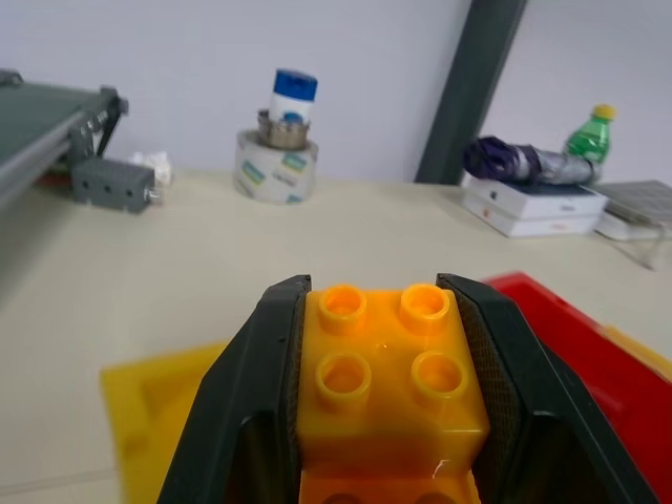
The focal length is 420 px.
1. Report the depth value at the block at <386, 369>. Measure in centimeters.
7.4 cm.
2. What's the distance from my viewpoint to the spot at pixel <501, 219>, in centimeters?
I'd estimate 52.9 cm.
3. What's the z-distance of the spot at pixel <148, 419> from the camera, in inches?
Close to 4.9 in.
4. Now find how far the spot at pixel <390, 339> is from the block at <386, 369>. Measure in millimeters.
They're about 7 mm apart.
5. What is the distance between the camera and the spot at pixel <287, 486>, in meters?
About 0.064 m from the camera.
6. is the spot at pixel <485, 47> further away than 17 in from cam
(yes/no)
yes
